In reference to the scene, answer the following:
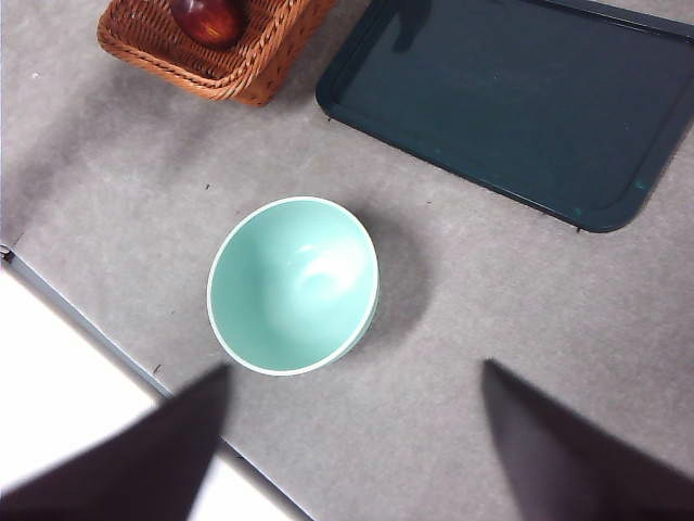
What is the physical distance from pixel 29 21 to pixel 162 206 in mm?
360

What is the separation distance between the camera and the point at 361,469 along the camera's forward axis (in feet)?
1.049

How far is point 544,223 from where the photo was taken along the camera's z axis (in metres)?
0.333

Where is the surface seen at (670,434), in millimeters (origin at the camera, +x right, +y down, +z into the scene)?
(177, 99, 276)

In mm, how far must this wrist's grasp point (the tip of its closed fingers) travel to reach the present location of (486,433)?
213

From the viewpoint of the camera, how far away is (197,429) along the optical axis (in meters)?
0.098

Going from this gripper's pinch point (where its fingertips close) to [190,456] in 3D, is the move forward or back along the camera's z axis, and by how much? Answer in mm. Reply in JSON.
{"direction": "back", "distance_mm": 27}

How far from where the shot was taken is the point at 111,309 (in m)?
0.418

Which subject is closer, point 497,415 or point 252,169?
point 497,415

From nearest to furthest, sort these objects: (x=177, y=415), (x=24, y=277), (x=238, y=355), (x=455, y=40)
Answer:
1. (x=177, y=415)
2. (x=238, y=355)
3. (x=455, y=40)
4. (x=24, y=277)

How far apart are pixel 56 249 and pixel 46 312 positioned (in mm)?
60

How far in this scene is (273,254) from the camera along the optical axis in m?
0.373

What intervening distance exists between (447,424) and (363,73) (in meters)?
0.286

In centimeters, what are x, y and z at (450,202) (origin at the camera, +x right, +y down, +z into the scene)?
(7.0, -4.2, 35.8)

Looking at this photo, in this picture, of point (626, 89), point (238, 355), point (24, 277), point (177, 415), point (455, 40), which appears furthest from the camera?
point (24, 277)

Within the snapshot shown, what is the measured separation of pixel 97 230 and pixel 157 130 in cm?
10.9

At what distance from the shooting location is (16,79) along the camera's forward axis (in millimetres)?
558

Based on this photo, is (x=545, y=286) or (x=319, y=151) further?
(x=319, y=151)

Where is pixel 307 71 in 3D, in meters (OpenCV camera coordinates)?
(-0.043, -0.167, 0.436)

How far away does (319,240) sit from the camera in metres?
0.368

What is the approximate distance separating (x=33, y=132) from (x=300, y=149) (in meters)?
0.318

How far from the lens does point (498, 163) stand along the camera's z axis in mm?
352

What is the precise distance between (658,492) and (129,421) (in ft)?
1.281

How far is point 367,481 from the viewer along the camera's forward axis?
31.6 cm

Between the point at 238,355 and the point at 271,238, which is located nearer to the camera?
the point at 238,355

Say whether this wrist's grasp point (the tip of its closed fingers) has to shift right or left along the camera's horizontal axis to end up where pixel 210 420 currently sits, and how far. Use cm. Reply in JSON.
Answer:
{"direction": "left", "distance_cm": 3.2}

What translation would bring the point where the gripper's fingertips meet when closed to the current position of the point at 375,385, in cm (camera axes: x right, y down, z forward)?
(1.3, 5.7, 21.1)
